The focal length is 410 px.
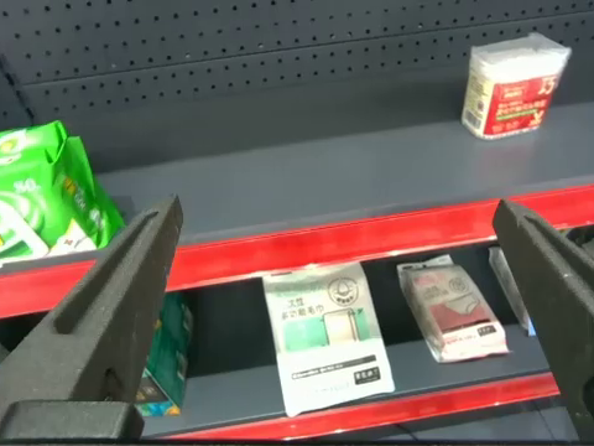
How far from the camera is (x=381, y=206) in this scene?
362 millimetres

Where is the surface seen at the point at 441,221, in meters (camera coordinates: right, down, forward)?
(0.129, -0.001, 0.360)

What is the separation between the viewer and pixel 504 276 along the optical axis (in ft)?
2.501

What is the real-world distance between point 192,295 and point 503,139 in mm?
653

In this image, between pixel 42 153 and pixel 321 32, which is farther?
pixel 321 32

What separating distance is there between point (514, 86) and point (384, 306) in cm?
47.5

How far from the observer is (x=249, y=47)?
55.4 cm

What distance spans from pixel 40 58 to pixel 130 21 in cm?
13.2

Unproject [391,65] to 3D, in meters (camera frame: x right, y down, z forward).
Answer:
(0.137, -0.228, 0.587)

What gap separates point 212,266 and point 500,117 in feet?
1.073

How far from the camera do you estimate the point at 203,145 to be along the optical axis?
493mm

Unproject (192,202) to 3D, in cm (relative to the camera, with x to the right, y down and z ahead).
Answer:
(-10.4, -2.0, 41.1)

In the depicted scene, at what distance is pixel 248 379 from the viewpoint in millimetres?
715

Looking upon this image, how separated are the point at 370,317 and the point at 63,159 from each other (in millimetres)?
502

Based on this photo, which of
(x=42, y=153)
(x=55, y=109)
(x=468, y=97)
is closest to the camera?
(x=42, y=153)

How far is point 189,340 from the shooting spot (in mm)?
789

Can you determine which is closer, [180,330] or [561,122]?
[561,122]

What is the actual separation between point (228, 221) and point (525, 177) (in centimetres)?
28.1

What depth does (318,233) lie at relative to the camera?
14.20 inches

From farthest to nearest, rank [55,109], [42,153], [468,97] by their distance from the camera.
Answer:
[55,109], [468,97], [42,153]

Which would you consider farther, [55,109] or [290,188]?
[55,109]

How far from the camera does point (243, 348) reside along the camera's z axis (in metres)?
0.762

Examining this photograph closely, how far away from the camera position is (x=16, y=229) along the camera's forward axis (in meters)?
0.341
